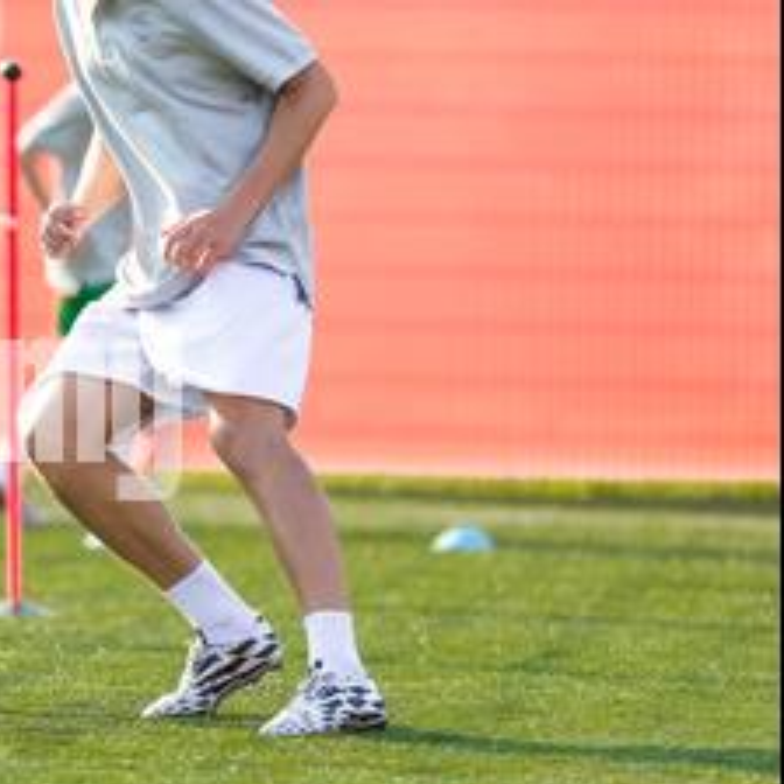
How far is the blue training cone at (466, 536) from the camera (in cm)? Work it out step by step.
Edge pixels: (430, 543), (494, 542)
Actual size: about 18.0 cm
Apparent size = sqrt((494 - 430)^2 + (543 - 542)^2) = 64 px
Focal length: about 7550 px
Depth = focal length * actual size / apparent size = 7550 * 18.0 / 64 = 2123.4 cm
